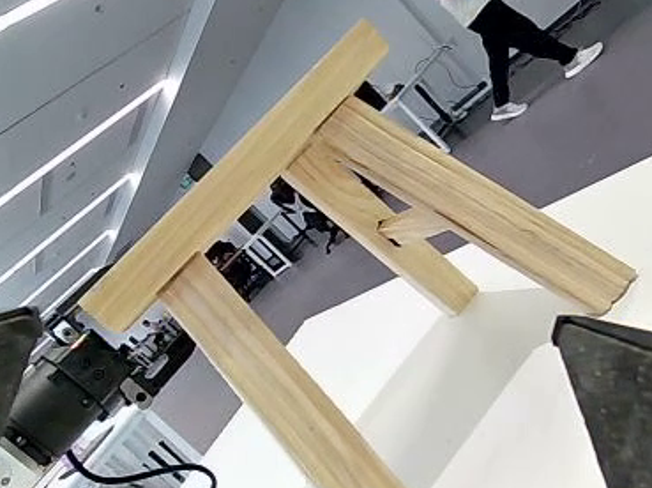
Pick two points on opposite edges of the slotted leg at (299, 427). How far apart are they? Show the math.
Real span ≈ 3.4 cm
Edge pixels: (281, 443), (329, 402)
Apparent span = √((329 - 281)² + (443 - 402)²) = 63 px
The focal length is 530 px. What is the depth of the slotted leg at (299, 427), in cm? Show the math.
Distance from the camera = focal length · real span / apparent span = 530 · 3.4 / 63 = 28.6 cm
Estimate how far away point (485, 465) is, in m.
0.31
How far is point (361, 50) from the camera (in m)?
0.32
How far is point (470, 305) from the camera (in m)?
0.49
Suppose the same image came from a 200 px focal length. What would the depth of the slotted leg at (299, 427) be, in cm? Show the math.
Distance from the camera = focal length · real span / apparent span = 200 · 3.4 / 63 = 10.8 cm
